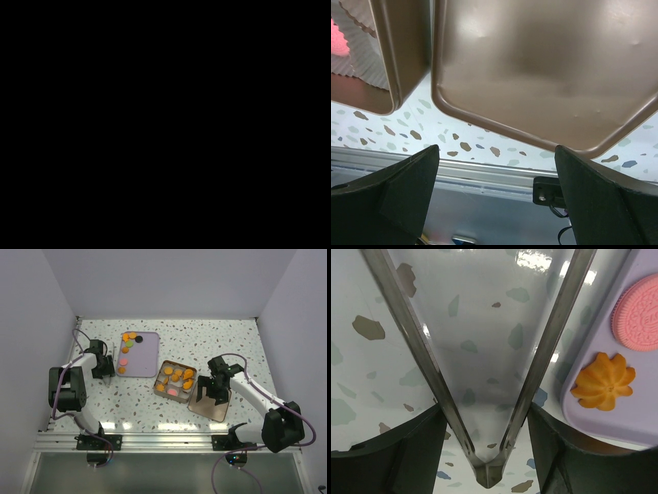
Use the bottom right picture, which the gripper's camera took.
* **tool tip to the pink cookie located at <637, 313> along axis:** 2.1cm
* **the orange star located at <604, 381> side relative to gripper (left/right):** right
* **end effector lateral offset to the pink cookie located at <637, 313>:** right: 8.9cm
